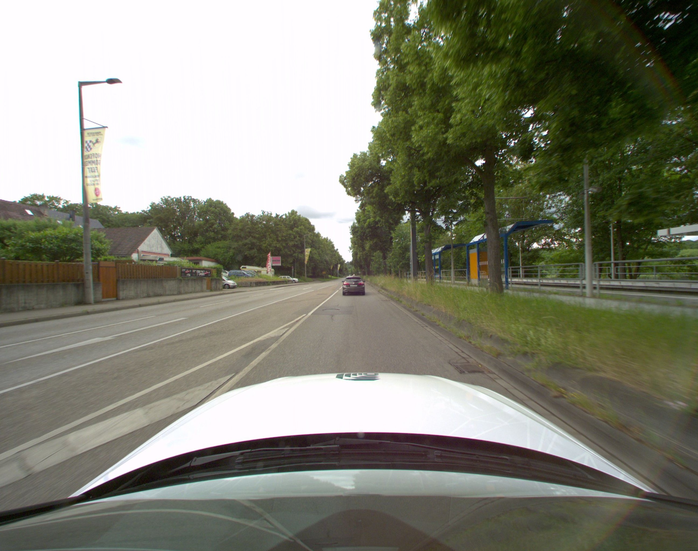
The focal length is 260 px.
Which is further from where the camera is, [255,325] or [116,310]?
[116,310]

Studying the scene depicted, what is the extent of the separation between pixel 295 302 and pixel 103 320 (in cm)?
798

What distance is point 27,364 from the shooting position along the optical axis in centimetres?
461

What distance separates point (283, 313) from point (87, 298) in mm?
10845

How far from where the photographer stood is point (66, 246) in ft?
54.9

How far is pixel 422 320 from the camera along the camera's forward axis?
8.34 metres

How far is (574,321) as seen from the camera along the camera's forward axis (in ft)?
12.1

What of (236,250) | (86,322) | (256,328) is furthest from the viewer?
(236,250)

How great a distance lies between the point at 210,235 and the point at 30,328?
58.6m

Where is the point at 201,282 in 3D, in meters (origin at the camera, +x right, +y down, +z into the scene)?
(-13.62, 0.79, 23.36)

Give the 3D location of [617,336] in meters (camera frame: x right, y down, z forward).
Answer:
(2.97, 0.69, 2.94)

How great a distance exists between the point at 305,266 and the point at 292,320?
59.5 metres

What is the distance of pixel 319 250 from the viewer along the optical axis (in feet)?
254

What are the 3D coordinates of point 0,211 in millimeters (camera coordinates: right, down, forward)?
(-51048, -9000, 37760)

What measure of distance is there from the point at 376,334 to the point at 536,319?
11.5ft

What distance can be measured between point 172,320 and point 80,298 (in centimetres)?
802

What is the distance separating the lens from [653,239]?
60.3 ft

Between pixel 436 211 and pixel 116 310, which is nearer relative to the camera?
pixel 436 211

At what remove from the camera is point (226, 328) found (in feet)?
25.0

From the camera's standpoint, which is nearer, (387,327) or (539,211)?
(387,327)

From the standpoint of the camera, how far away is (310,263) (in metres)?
66.0

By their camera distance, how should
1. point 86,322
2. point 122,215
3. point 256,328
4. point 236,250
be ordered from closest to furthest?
point 256,328 → point 86,322 → point 236,250 → point 122,215

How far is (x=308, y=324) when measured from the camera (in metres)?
8.14
